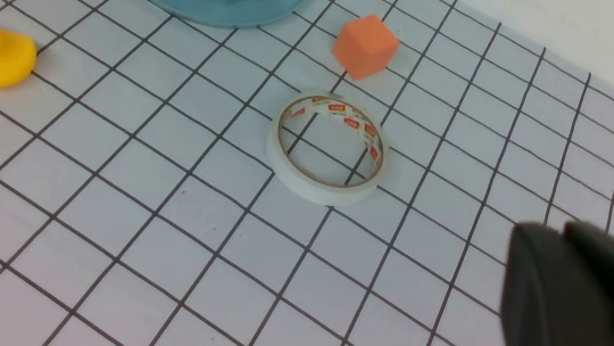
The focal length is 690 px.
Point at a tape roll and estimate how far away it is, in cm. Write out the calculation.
Pixel: (322, 192)
Edges: (276, 120), (379, 180)
Apparent span = √((379 − 276)² + (180 − 120)²) = 119 px
Actual span ≈ 8.8 cm
Distance from the camera = focal length × actual span ÷ apparent span = 690 × 8.8 ÷ 119 = 51.0 cm
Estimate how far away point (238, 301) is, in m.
0.436
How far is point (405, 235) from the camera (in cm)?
50.4
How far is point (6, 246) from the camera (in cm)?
41.7
